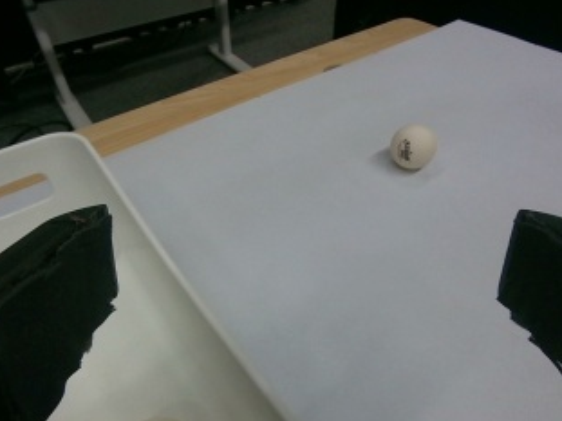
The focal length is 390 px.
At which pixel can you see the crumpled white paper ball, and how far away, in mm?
I don't see the crumpled white paper ball anywhere in the frame.
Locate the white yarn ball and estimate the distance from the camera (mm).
I can't spot any white yarn ball.
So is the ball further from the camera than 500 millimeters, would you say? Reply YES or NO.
NO.
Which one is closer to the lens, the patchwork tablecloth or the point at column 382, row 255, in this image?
The camera can't see the patchwork tablecloth from here.
